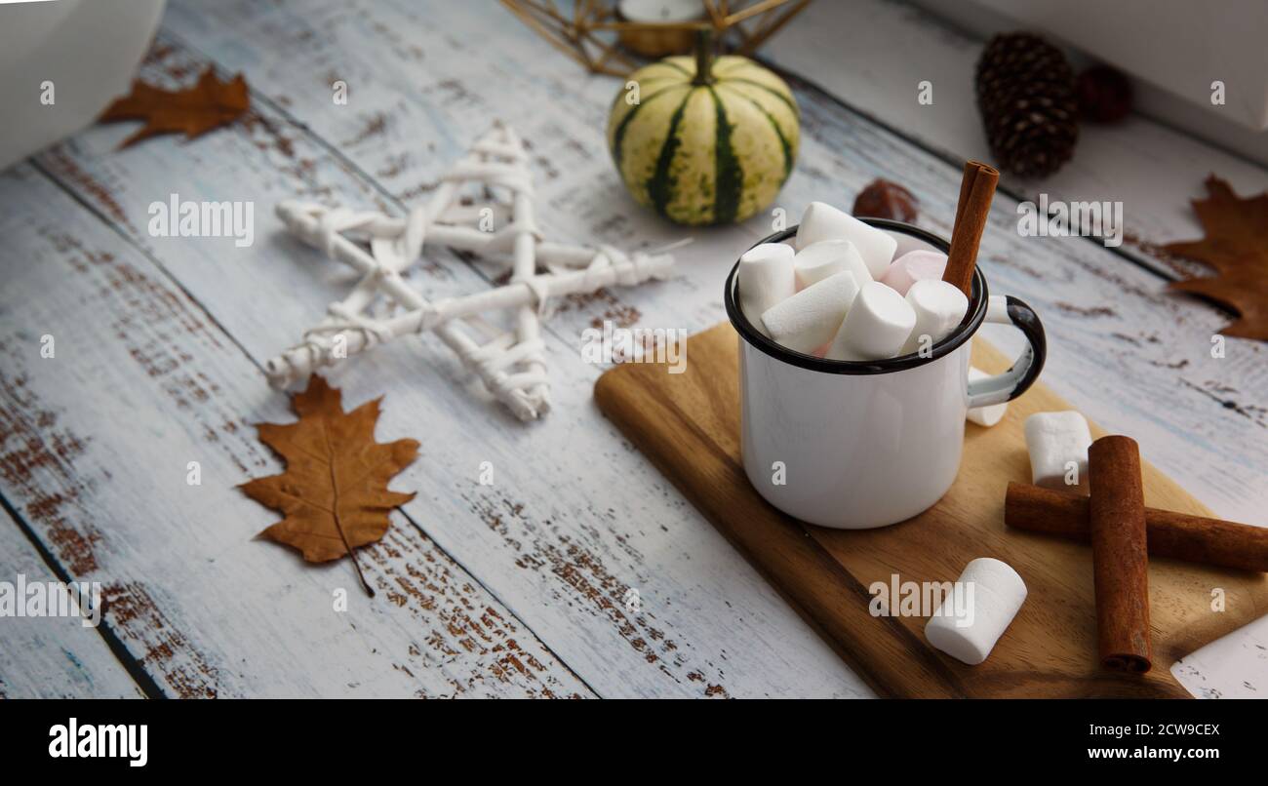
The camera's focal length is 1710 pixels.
Where along the depth axis is the cinnamon stick near (1119, 553), counting from the camera, in metres? 0.582m
Depth reading at the striped green gourd near (704, 136), in metres? 0.731m
Could you check if the pine cone near (1027, 104) is closer to the camera than 1m? yes
From this vantage point, how far off is the white wicker star near (448, 317), in metres? 0.715m
Distance of the white enamel mug near (867, 411) from the lens, in metres? 0.576m
how far is it the white enamel mug near (867, 411) to the cinnamon stick near (1119, 553)
[metres] 0.099m
Tell me the distance from the viewpoint to the point at (923, 137). [metres] 0.824m
